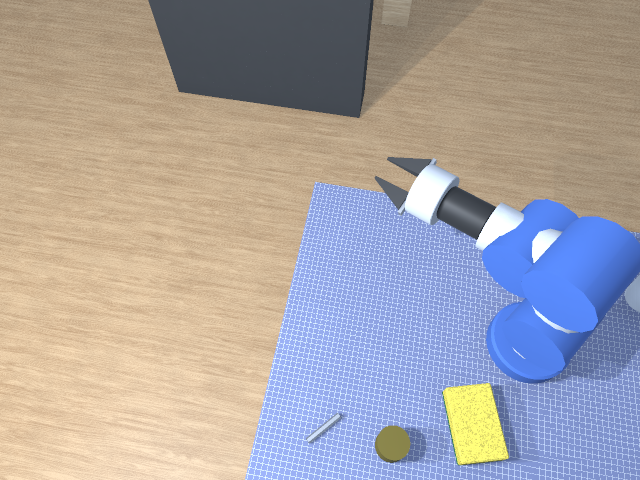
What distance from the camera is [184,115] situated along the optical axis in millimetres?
2058

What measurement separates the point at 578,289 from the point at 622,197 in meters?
1.53

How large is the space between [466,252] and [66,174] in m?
1.58

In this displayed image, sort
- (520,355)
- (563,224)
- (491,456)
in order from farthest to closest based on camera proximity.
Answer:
(520,355)
(491,456)
(563,224)

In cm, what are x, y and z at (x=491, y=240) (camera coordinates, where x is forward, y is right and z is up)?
(72.9, 24.0, -0.1)

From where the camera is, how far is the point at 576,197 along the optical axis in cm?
187.3

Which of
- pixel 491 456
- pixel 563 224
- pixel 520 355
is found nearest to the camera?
pixel 563 224

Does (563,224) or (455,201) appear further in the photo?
(455,201)

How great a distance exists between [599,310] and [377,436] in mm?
361

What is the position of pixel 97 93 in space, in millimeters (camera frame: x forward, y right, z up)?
(2114, -904, 595)

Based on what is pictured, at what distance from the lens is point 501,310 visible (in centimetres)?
84.9

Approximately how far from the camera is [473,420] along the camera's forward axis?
2.529 feet

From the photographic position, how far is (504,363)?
2.654ft

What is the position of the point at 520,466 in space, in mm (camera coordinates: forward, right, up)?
(769, 296, -335)

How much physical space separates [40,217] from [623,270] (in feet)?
6.00

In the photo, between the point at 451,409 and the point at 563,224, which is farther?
the point at 451,409

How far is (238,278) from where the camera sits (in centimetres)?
172.7

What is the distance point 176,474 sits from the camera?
4.751 ft

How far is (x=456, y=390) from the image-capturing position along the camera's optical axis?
79.1 cm

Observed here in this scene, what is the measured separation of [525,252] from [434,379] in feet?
0.88

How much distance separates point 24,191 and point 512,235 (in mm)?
1796

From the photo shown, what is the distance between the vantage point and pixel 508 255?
699 mm

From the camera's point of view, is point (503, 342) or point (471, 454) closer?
point (471, 454)
